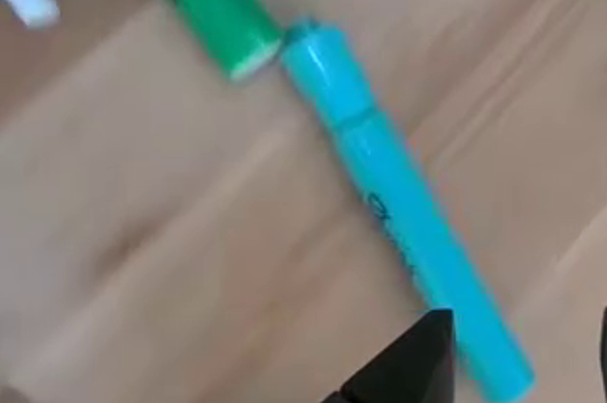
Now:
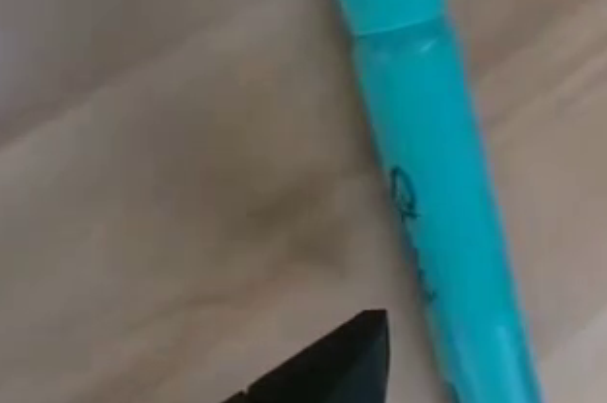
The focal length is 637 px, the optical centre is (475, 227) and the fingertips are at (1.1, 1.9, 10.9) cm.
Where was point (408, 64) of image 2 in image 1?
[361, 133]
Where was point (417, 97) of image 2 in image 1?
[369, 151]
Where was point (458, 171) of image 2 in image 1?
[404, 187]
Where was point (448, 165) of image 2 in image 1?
[397, 185]
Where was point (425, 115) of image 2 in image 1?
[376, 160]
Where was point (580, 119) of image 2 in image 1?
[486, 146]
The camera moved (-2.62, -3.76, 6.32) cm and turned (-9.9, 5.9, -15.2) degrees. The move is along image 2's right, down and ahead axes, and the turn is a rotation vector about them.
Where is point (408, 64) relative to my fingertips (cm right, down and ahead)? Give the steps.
In image 1: (361, 133)
Lens distortion: small
Without the rotation = (361, 133) rotated by (9.9, -5.9, 15.2) degrees = (332, -24)
Shift in y = -24 − 64 = -88 px
Pixels from centre = -24 − 227 = -251 px
Depth = (focal length × move down − pixels from centre × move ahead) ÷ shift = (637 × (-3.76) − (-251) × 6.32) ÷ (-88) = (-2395.12 − (-1586.32)) ÷ (-88) = -808.8 ÷ (-88) = 9.2 cm
Right of the camera = (x − centre x) × depth ÷ focal length = (408 − 475) × 9.2 ÷ 637 = -1.0 cm
Down from the camera = (y − centre y) × depth ÷ focal length = (64 − 227) × 9.2 ÷ 637 = -2.4 cm
Offset = (right, down, depth) − fingertips = (-1.0, -2.4, 9.2) − (1.1, 1.9, 10.9) = (-2.1, -4.3, -1.7) cm
If I closed now, would that point be between the fingertips? no
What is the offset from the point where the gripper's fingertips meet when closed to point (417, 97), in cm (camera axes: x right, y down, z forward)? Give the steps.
In image 1: (369, 151)
Lens distortion: small
Without the rotation = (369, 151) rotated by (9.9, -5.9, 15.2) degrees = (336, -2)
Shift in y = -2 − 97 = -99 px
Pixels from centre = -2 − 227 = -229 px
Depth = (focal length × move down − pixels from centre × move ahead) ÷ shift = (637 × (-3.76) − (-229) × 6.32) ÷ (-99) = (-2395.12 − (-1447.28)) ÷ (-99) = -947.84 ÷ (-99) = 9.6 cm
Right of the camera = (x − centre x) × depth ÷ focal length = (417 − 475) × 9.6 ÷ 637 = -0.9 cm
Down from the camera = (y − centre y) × depth ÷ focal length = (97 − 227) × 9.6 ÷ 637 = -2.0 cm
Offset = (right, down, depth) − fingertips = (-0.9, -2.0, 9.6) − (1.1, 1.9, 10.9) = (-2.0, -3.9, -1.3) cm
If I closed now, would that point be between the fingertips? no
